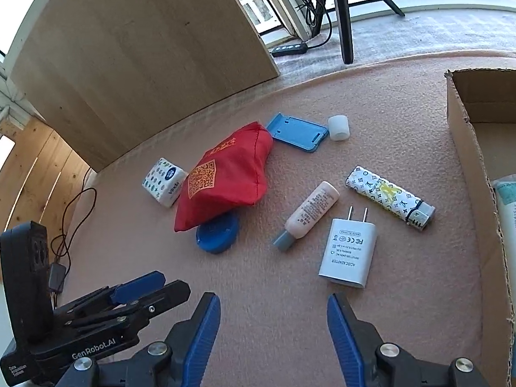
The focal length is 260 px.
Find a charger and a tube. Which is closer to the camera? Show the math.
Charger: pixel (347, 255), depth ≈ 18.5 cm
Tube: pixel (324, 196), depth ≈ 21.9 cm
Depths: 18.5 < 21.9
Closer to the camera: charger
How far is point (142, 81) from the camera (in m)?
0.378
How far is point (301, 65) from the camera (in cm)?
35.3
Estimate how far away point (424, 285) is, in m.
0.170
